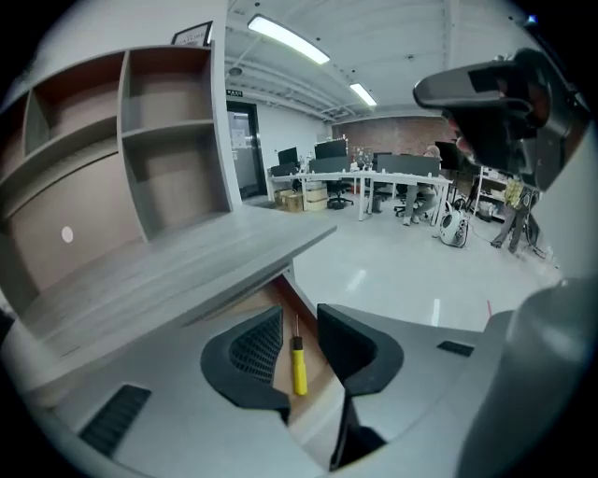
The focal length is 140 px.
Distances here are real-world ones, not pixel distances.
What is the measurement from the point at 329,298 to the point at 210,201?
3.915 feet

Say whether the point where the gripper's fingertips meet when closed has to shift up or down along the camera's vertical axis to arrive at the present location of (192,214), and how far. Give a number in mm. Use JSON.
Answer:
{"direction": "up", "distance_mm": 154}

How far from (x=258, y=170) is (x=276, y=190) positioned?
91.6 centimetres

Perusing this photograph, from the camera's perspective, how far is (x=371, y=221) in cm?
276.9

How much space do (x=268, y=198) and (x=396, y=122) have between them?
5804 millimetres

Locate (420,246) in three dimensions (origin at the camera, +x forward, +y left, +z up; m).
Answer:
(1.747, -1.874, -0.135)

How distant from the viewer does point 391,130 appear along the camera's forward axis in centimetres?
411.1

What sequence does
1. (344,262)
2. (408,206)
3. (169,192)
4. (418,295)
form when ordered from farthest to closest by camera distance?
(408,206)
(344,262)
(418,295)
(169,192)

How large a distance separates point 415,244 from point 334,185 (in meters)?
2.623

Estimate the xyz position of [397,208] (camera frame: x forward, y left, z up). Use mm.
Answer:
(3228, -2659, 783)

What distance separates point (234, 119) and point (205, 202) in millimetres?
4364

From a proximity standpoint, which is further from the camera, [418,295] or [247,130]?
[247,130]

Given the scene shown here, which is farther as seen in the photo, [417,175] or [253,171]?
[253,171]

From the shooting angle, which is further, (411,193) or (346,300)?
(411,193)

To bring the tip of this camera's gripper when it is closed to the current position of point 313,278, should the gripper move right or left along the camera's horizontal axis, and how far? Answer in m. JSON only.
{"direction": "right", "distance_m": 0.168}

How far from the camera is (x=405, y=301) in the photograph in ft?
3.406

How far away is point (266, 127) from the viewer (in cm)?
388.8

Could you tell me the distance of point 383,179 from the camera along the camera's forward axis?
6.982 ft

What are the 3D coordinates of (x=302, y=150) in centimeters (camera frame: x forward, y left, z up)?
(518.1, -20.5, 356.5)

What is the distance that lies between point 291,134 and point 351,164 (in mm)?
3473

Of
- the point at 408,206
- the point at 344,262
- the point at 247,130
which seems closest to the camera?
the point at 344,262

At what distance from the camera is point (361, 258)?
1.707 m

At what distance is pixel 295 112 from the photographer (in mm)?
4353

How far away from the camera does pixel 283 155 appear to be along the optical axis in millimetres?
3771

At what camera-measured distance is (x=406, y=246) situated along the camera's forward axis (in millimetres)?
1817

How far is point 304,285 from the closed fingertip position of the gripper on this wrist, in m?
1.380

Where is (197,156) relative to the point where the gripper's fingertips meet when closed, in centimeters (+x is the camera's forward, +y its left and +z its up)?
(33.8, 40.8, 38.3)
